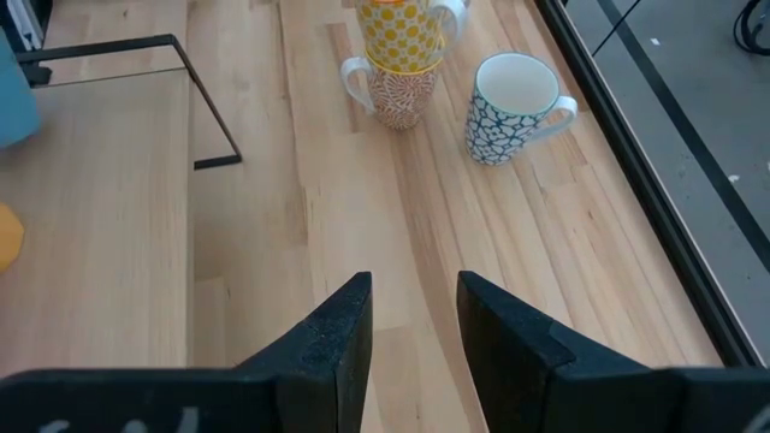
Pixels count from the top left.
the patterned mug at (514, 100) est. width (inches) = 4
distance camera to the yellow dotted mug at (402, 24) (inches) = 14
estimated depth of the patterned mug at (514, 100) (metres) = 0.41
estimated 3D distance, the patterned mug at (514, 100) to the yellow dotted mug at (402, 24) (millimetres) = 145
